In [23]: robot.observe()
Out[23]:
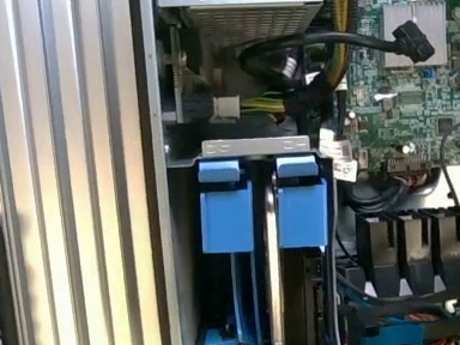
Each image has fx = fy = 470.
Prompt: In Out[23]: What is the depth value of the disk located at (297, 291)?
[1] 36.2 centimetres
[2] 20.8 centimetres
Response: [2] 20.8 centimetres

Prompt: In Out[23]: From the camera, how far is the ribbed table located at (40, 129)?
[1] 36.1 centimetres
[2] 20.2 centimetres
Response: [1] 36.1 centimetres

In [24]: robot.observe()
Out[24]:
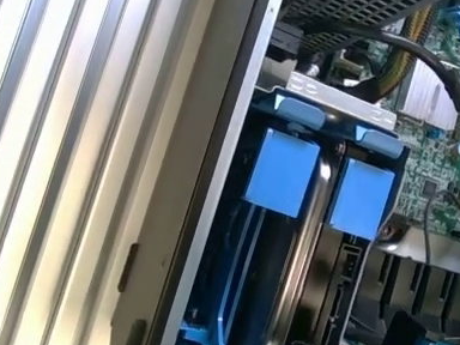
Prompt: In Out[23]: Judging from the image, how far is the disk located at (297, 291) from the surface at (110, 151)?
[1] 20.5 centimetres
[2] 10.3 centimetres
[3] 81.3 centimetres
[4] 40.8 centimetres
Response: [1] 20.5 centimetres

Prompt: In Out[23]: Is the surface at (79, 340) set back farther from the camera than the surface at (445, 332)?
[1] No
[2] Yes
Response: [2] Yes

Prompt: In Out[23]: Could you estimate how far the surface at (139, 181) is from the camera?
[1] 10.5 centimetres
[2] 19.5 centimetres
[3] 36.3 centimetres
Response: [3] 36.3 centimetres

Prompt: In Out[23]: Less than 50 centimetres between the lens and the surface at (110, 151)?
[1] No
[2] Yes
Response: [2] Yes

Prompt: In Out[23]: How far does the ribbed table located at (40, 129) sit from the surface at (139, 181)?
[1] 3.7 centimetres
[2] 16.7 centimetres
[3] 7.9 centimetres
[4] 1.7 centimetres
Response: [3] 7.9 centimetres

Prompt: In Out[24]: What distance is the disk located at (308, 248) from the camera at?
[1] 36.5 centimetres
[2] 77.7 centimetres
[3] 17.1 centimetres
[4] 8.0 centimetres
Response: [3] 17.1 centimetres

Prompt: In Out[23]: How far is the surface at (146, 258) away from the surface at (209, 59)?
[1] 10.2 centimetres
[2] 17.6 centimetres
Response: [2] 17.6 centimetres

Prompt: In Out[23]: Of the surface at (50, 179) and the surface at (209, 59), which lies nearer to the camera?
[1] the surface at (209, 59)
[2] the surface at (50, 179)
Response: [1] the surface at (209, 59)

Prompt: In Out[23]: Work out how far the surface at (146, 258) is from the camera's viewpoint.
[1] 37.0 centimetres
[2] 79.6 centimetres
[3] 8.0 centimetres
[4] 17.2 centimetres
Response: [1] 37.0 centimetres

